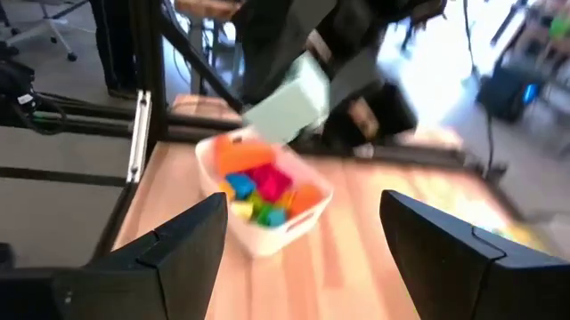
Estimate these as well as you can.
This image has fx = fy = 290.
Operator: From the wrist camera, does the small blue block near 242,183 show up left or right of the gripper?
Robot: Left
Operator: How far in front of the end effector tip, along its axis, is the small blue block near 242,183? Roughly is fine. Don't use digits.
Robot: Thirty-three centimetres
